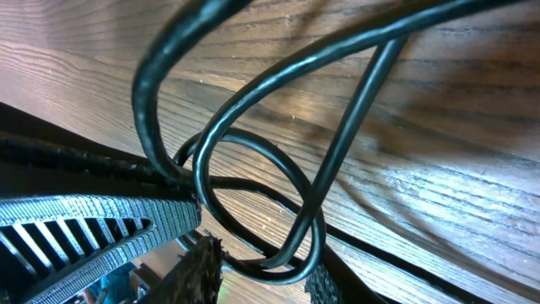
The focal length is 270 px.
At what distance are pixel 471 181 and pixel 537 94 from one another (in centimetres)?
3.0

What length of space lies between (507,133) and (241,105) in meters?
0.07

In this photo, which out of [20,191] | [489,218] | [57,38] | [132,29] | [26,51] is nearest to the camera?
[20,191]

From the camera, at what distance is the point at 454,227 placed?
0.316 feet

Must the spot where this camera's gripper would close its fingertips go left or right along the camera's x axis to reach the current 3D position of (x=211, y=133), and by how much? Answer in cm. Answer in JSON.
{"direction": "left", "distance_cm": 1.7}

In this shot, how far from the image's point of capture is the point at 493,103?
0.237 feet

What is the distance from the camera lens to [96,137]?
284 millimetres

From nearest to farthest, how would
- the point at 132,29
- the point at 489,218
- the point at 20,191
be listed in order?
the point at 20,191, the point at 489,218, the point at 132,29

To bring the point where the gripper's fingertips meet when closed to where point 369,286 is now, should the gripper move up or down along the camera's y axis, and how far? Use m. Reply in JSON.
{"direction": "down", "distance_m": 0.035}

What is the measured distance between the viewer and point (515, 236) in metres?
0.09

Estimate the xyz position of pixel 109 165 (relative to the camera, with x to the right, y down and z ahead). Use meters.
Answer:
(-0.048, 0.004, 0.084)

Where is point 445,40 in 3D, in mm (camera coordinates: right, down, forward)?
(47, -29, 72)

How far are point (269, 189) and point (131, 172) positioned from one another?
0.08m

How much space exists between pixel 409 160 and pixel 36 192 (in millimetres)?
110

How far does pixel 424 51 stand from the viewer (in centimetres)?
7.6

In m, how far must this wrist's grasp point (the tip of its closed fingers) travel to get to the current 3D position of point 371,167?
0.05

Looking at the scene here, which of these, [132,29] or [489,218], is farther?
[132,29]

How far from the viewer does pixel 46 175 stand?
72 millimetres

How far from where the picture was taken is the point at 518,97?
0.225 feet

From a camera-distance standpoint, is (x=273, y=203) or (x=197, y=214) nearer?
(x=197, y=214)

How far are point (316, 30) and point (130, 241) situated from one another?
0.09 meters

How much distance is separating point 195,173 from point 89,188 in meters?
0.03

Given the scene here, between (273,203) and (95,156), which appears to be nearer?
(95,156)

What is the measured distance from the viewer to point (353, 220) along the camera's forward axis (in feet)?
0.41

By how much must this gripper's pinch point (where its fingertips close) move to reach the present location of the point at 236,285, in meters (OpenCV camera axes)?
(-0.028, 0.091, 0.159)

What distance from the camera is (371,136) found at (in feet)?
0.32

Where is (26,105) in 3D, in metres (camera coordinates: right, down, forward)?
(-0.359, -0.068, 0.405)
